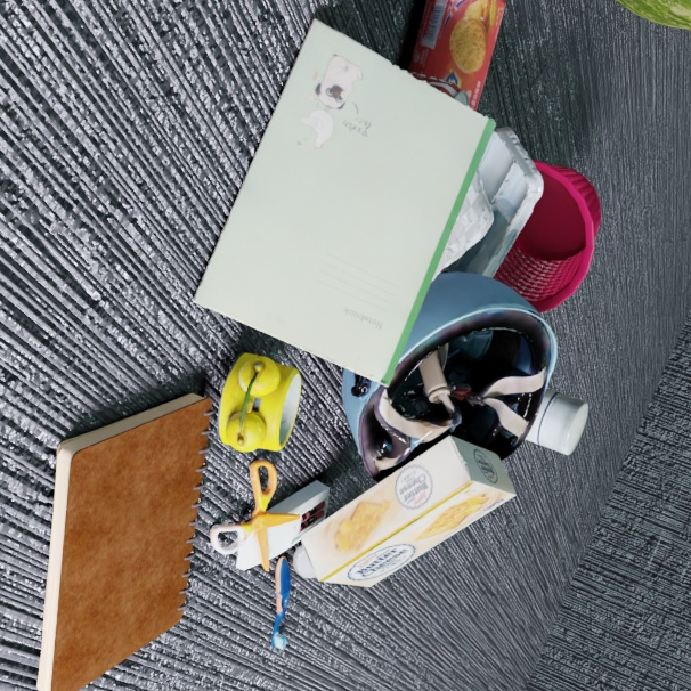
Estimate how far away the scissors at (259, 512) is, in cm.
102.7
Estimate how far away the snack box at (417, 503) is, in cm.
110.6
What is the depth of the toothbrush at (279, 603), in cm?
116.5
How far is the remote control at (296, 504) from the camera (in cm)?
110.4
